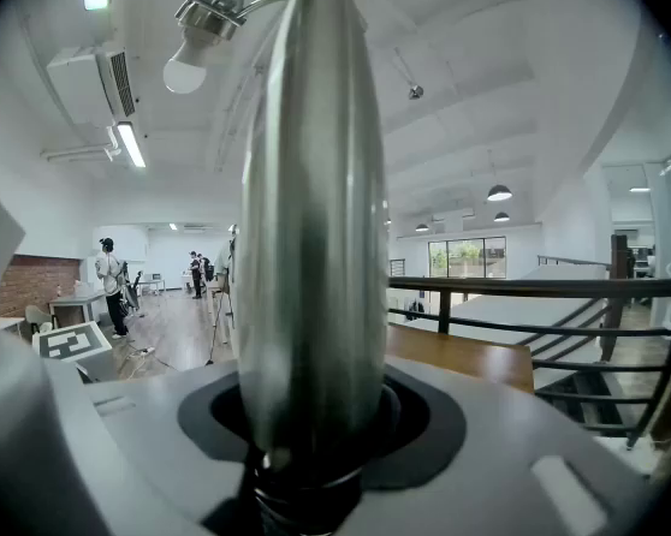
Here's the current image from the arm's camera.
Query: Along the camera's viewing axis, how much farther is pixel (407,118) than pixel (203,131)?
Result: 0.49 m.
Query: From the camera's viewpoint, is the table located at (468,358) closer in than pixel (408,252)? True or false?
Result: True.
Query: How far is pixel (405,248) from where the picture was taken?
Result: 6.65 m.
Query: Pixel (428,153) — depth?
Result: 3.51 m.
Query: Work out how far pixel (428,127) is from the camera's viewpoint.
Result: 2.77 m.
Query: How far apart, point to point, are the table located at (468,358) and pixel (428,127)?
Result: 3.95 m.
